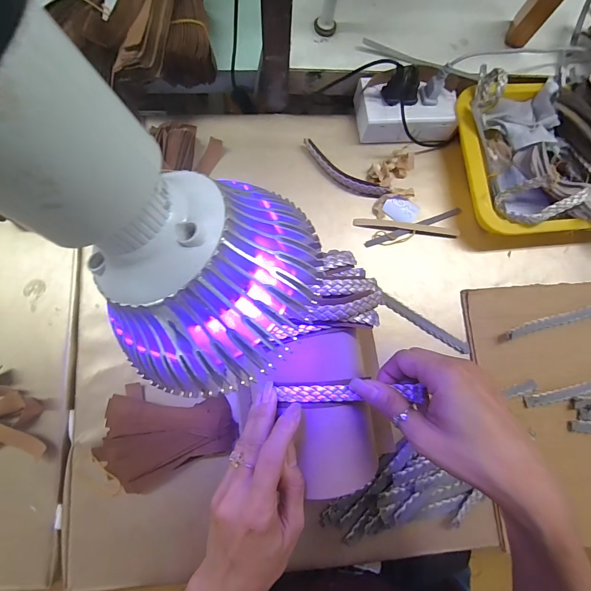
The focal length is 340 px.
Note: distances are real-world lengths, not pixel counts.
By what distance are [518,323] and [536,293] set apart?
0.050 m

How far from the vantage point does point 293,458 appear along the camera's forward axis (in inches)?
10.26

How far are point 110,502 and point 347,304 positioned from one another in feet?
1.045

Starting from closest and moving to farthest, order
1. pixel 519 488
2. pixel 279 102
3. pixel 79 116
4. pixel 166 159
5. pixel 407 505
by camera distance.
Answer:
pixel 79 116 → pixel 519 488 → pixel 407 505 → pixel 166 159 → pixel 279 102

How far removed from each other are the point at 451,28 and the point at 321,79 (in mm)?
196

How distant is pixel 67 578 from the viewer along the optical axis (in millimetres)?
334

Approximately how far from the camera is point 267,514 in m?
0.224

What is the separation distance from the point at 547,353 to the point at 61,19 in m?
0.655

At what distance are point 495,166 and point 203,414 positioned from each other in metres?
0.471

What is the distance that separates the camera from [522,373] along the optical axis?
39.1 cm

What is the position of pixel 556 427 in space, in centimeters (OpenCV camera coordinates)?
(29.6, 14.9, 38.0)

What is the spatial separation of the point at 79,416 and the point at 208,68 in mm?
411

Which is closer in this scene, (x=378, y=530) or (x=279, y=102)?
(x=378, y=530)

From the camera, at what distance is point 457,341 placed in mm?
396

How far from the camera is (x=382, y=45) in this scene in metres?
0.429

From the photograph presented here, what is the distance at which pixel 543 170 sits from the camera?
399 mm

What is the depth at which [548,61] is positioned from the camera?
1.438ft

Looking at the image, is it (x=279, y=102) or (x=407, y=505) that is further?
(x=279, y=102)

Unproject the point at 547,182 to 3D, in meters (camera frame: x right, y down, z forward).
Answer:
(0.296, -0.133, 0.395)

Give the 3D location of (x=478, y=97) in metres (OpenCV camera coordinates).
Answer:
(0.224, -0.244, 0.413)

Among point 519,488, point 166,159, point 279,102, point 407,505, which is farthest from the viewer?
point 279,102

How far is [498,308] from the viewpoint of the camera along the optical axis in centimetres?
40.5

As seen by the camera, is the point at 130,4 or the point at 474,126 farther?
the point at 474,126
